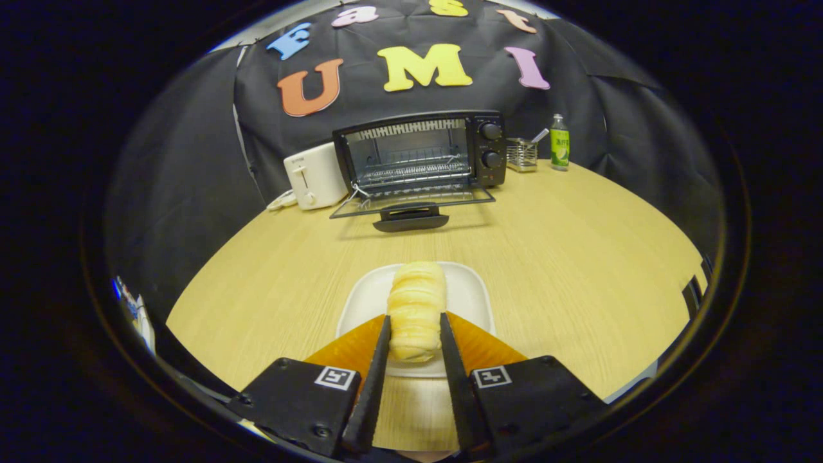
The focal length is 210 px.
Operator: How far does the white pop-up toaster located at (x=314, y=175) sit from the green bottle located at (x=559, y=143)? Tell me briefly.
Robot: Roughly 26.1 inches.
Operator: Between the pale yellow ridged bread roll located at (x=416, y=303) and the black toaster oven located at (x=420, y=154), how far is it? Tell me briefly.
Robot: They're about 20.9 inches apart.
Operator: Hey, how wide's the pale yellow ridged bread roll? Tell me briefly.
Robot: Somewhere near 1.6 inches.
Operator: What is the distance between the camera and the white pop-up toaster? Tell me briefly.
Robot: Somewhere near 16.0 inches.
